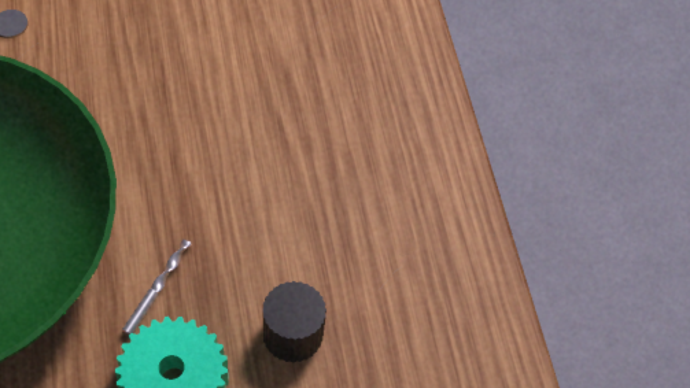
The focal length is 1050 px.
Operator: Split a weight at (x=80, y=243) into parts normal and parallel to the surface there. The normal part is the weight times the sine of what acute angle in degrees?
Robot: 49
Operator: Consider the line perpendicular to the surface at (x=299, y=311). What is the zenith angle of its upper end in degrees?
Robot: 0
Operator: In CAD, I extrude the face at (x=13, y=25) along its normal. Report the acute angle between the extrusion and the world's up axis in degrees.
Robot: 0
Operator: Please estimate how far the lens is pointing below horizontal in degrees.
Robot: 58
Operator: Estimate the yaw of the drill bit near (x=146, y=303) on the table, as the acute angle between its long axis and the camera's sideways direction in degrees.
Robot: 64
